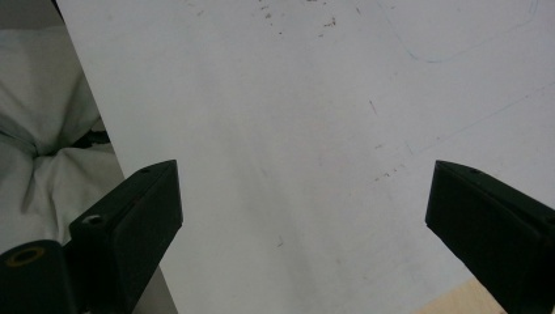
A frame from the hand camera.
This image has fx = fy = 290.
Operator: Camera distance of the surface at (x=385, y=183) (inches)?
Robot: Roughly 10.5 in
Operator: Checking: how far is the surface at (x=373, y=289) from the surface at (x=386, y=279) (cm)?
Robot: Roughly 1.5 cm
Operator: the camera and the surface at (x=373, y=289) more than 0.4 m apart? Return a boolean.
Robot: False
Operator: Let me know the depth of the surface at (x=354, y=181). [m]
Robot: Roughly 0.265 m
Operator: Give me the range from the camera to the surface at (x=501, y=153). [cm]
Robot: Roughly 28.2 cm
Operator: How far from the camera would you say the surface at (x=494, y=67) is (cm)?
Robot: Roughly 30.0 cm
